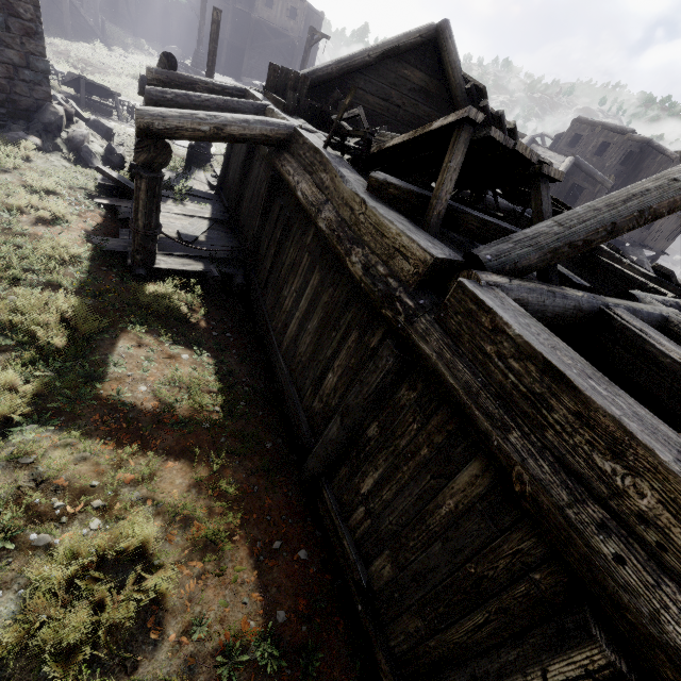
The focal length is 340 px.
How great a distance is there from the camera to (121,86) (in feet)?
61.7

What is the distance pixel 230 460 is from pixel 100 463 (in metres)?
1.39

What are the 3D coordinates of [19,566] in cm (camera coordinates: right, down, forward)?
(-268, 189, 284)

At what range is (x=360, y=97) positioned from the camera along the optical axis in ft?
33.6

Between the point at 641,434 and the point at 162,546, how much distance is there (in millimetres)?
3878

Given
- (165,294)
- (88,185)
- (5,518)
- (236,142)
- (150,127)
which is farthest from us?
(88,185)

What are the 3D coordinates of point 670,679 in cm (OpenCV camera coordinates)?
(148, 152, 152)

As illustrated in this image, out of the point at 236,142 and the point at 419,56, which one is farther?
the point at 419,56

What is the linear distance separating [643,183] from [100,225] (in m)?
9.13

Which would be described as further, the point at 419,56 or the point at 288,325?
the point at 419,56

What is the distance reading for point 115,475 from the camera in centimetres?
367

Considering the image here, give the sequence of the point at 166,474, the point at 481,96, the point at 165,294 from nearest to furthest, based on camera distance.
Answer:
1. the point at 166,474
2. the point at 165,294
3. the point at 481,96

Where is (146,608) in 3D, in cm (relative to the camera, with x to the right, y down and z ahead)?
(-170, 234, 297)

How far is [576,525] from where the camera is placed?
187 cm

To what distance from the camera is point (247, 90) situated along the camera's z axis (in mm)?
8695

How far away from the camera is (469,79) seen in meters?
9.69

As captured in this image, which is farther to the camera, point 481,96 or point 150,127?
point 481,96

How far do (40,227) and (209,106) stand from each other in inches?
158

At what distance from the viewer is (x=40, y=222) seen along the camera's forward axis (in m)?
6.37

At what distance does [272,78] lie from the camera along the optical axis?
8.48 metres

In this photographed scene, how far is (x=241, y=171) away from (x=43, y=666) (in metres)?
8.68

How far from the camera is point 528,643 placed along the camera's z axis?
6.77ft

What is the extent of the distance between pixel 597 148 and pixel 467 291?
31.1 metres
